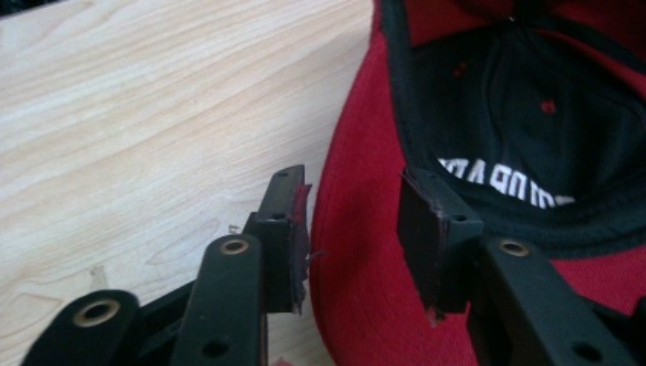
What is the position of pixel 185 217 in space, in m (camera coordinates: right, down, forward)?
(-0.066, 0.016, 0.159)

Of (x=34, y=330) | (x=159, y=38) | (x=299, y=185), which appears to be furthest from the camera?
(x=159, y=38)

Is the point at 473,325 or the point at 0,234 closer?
the point at 473,325

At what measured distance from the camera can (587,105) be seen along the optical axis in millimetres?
177

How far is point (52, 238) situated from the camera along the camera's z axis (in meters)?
0.154

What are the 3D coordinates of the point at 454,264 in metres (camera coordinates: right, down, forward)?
(0.030, 0.019, 0.076)

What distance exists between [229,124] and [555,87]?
182 mm

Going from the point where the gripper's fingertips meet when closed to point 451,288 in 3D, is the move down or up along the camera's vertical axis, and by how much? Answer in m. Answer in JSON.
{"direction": "down", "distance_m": 0.017}

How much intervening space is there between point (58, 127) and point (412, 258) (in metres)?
0.197

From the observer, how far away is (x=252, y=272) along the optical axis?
0.208 ft

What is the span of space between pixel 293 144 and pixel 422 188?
9.8cm

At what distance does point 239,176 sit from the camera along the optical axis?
6.62 inches

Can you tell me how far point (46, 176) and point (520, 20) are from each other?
10.86 inches

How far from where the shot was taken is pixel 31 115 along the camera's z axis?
0.182 metres

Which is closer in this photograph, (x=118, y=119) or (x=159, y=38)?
(x=118, y=119)

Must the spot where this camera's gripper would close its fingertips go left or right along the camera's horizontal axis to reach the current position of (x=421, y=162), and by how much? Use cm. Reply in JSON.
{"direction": "right", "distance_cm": 3.7}

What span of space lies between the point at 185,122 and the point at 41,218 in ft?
0.268

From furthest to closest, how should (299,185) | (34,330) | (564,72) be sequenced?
(564,72) → (34,330) → (299,185)

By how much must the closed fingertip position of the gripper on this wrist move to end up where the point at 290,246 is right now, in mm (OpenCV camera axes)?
(-17, 7, -36)

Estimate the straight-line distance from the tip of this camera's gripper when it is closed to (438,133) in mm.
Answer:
85

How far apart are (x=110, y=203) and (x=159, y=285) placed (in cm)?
5.0

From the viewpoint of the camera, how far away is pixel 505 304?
0.192 ft

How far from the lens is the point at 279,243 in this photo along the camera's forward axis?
7.7 cm

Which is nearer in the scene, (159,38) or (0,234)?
(0,234)

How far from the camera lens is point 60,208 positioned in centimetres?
16.0

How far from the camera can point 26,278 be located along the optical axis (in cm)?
14.7

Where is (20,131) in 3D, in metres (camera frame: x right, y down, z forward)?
(-0.164, -0.028, 0.178)
